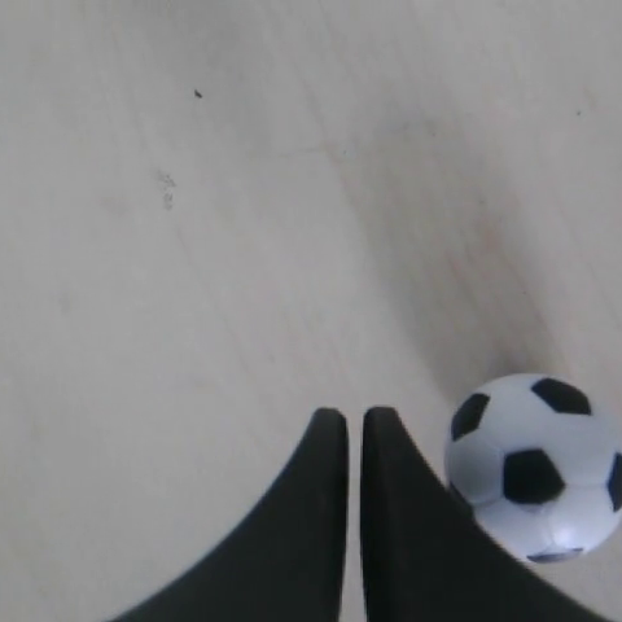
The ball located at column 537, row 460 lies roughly 3 cm from the fingertips.
